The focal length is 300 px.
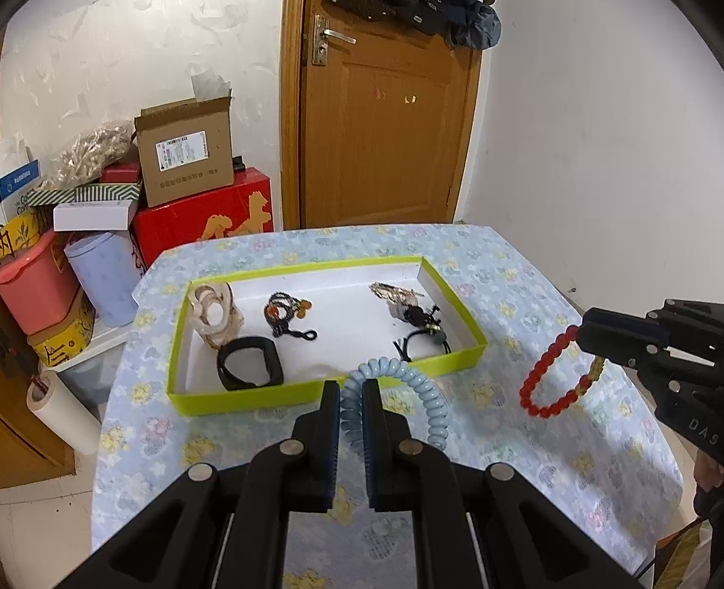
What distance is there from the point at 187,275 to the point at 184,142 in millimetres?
451

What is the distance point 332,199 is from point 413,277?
77.1 cm

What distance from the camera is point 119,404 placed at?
0.191m

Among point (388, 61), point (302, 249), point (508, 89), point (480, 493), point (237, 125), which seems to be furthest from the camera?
point (508, 89)

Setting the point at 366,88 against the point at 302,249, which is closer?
the point at 302,249

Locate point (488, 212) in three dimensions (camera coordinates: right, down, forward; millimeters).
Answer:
(649, -424, 1395)

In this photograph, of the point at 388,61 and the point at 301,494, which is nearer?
the point at 301,494

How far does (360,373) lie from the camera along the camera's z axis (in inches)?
5.21

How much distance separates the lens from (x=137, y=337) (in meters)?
0.255

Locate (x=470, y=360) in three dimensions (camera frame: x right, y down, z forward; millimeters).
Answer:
(102, 60, 259)

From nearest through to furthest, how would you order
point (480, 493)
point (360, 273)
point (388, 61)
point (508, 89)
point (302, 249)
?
point (480, 493) < point (360, 273) < point (302, 249) < point (388, 61) < point (508, 89)

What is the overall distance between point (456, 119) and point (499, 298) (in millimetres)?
1141

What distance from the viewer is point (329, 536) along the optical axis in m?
0.145

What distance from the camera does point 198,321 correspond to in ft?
0.764

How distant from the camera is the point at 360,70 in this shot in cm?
78.6

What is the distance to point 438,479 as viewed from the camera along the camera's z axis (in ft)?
0.205

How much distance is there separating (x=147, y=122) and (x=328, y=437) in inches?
29.43

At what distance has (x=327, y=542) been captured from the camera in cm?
14.1

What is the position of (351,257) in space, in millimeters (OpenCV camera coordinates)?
(-14, -50, 403)

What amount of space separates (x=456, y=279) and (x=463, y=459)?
245 millimetres

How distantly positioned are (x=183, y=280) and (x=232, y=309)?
144mm

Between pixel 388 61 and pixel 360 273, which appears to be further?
pixel 388 61

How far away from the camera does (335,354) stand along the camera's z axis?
268 millimetres
